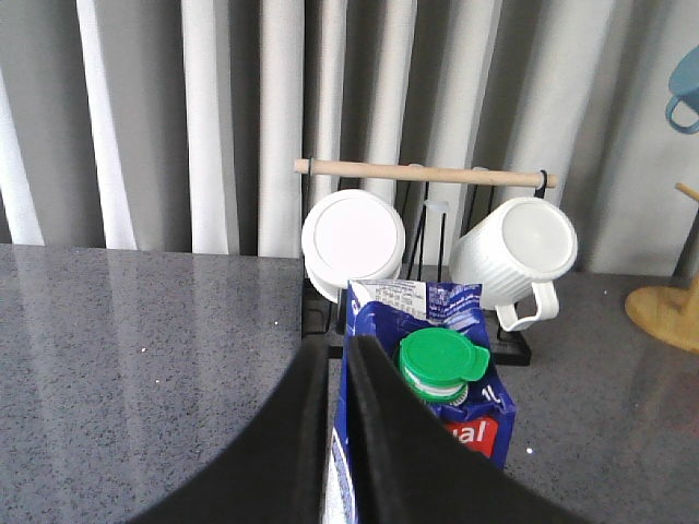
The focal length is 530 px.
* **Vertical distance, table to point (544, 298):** 104 mm
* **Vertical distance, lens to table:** 325 mm
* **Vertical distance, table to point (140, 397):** 0 mm
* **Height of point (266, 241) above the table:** 20 mm
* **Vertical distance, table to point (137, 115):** 170 mm
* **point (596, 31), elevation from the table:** 296 mm
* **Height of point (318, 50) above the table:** 254 mm
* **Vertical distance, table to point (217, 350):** 0 mm
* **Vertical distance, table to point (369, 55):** 252 mm
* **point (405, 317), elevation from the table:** 194 mm
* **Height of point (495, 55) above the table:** 262 mm
